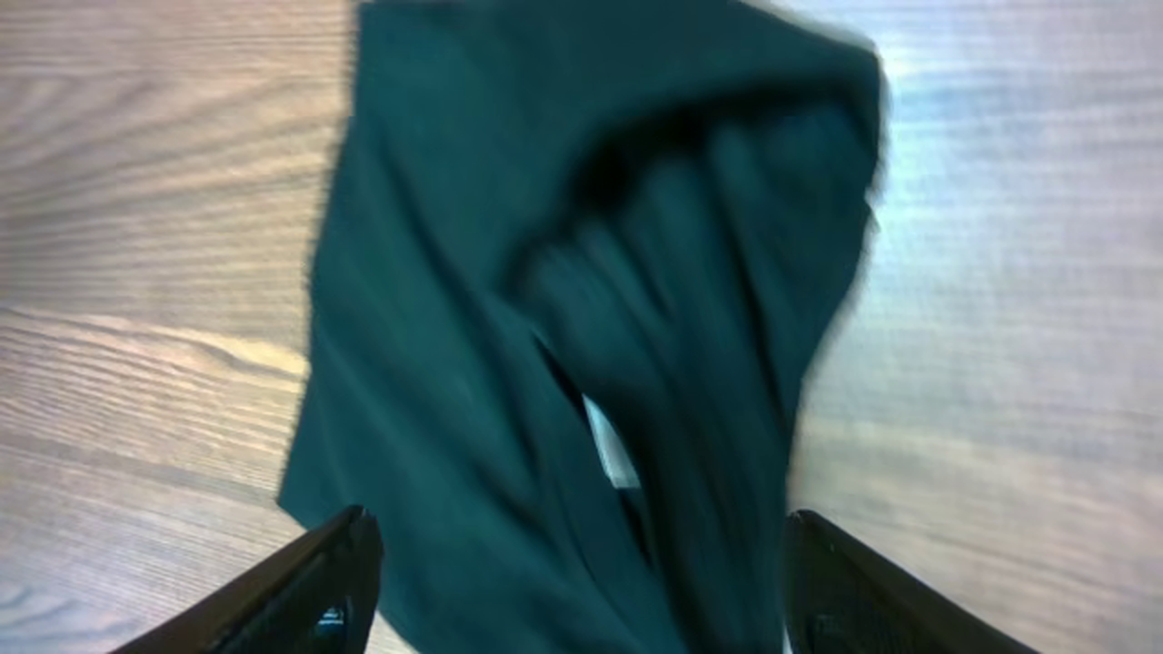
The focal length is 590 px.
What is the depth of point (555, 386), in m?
0.24
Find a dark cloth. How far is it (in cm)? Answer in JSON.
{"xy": [591, 235], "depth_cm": 22.8}
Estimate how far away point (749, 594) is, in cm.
22.3
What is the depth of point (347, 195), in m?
0.26
